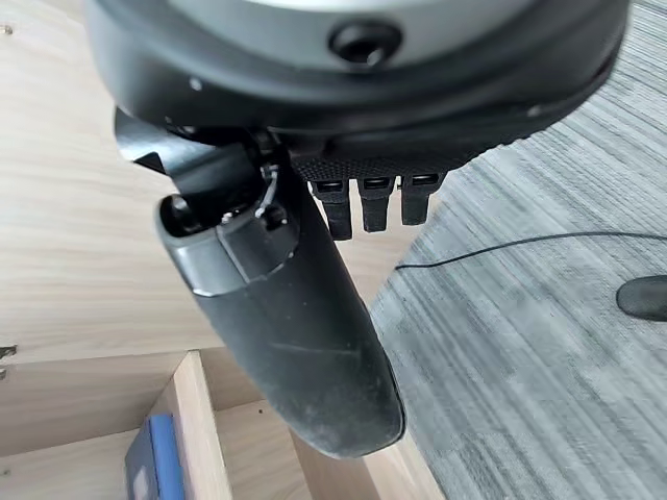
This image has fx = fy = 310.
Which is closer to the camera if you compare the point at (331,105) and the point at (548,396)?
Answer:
the point at (331,105)
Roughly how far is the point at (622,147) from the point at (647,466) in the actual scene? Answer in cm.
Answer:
48.0 cm
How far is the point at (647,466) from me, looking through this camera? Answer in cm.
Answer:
43.3 cm
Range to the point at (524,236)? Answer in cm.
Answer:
58.8 cm
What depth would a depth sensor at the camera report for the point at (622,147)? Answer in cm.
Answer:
50.2 cm
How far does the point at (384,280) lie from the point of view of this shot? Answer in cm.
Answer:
69.1 cm
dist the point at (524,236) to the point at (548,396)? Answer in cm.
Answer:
28.0 cm
